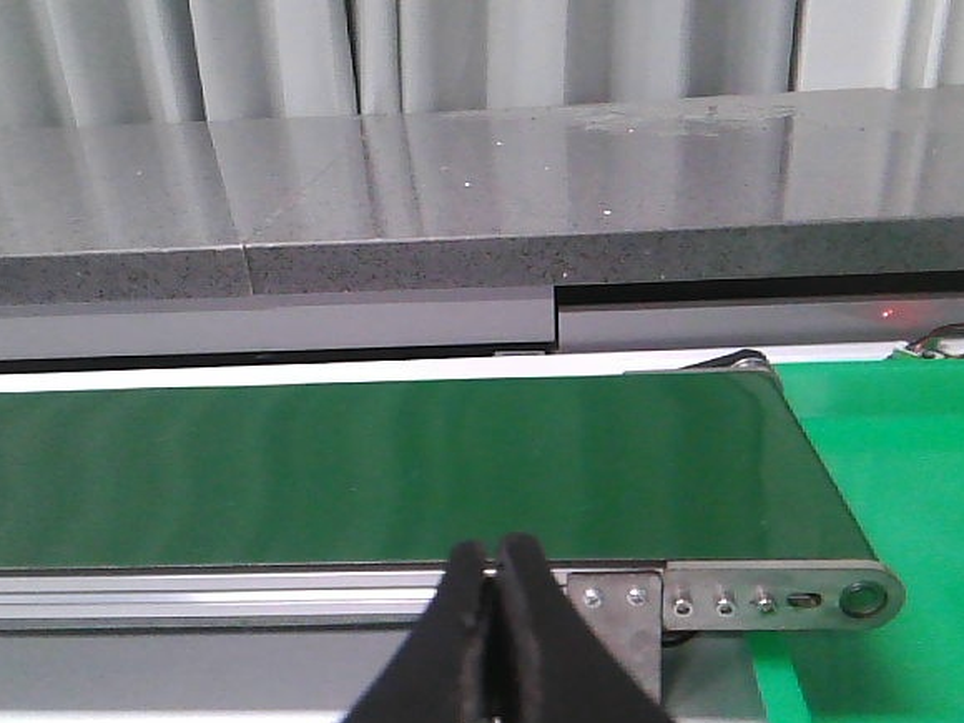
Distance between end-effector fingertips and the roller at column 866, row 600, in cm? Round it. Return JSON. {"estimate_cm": 22}
